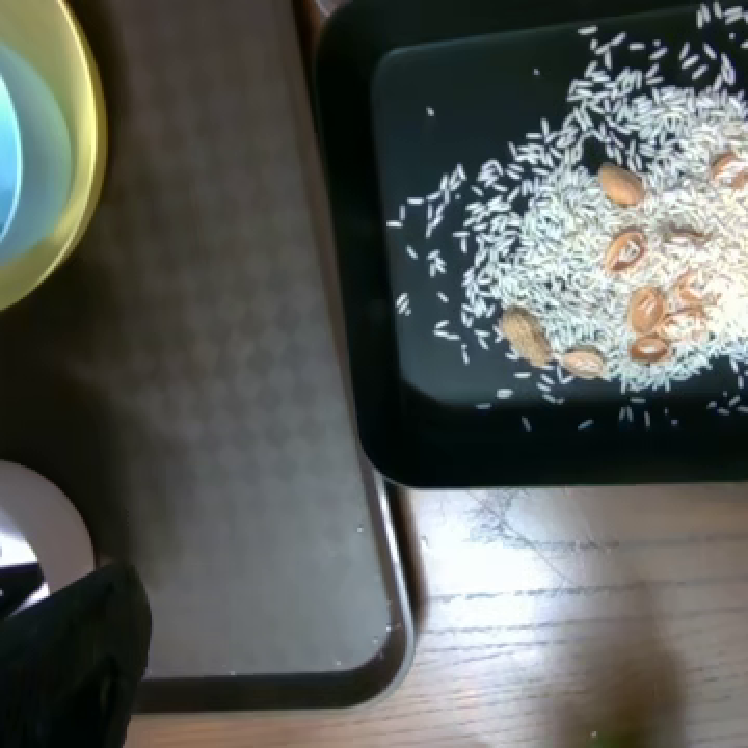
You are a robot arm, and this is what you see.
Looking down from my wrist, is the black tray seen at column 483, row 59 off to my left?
No

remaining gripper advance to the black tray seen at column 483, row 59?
~22.5 cm

